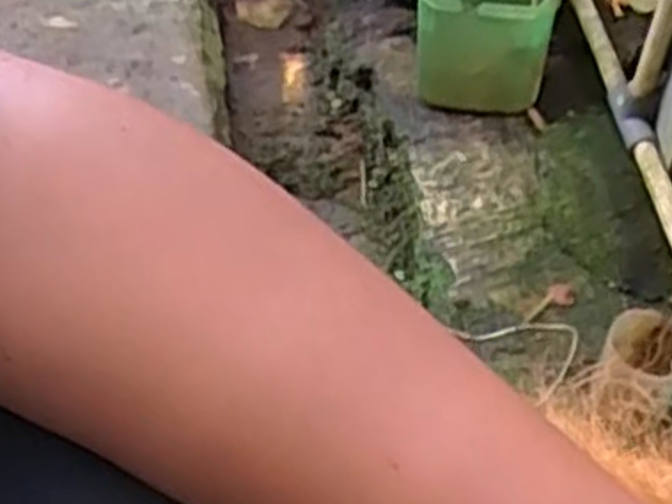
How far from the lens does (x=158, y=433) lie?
10.61 inches

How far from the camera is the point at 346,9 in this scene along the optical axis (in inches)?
52.56

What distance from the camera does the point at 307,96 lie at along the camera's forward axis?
1306mm

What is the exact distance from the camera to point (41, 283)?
10.38 inches

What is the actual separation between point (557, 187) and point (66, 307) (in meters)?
0.84

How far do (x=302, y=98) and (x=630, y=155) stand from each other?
439 millimetres

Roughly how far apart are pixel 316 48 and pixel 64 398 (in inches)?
43.56

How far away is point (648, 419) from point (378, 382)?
592mm

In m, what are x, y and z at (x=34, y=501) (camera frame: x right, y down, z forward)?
(-0.084, 0.070, 0.298)

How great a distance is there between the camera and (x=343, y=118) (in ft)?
4.16

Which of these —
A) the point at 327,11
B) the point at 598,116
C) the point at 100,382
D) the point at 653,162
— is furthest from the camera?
the point at 327,11

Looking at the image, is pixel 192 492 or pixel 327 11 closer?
pixel 192 492

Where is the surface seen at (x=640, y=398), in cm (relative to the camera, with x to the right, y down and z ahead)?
(22.8, 11.0, 80.8)

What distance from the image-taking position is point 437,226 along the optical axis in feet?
3.45

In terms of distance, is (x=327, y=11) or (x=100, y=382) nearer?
(x=100, y=382)

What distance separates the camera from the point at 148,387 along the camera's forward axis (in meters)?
0.26

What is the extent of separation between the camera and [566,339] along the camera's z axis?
955mm

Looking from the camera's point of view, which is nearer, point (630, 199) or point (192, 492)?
point (192, 492)

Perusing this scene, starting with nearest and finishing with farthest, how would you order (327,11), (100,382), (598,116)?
1. (100,382)
2. (598,116)
3. (327,11)

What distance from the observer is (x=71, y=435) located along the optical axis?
0.28m

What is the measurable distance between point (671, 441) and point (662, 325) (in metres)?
0.09

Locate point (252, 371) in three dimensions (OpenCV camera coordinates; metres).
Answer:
(-0.020, 0.029, 0.258)
